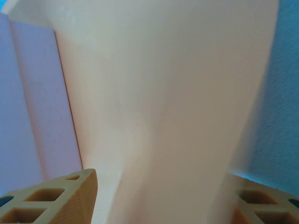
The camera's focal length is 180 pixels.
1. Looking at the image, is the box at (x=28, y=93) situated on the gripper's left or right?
I'd say left.
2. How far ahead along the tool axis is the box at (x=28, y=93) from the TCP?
It's 7.0 cm.
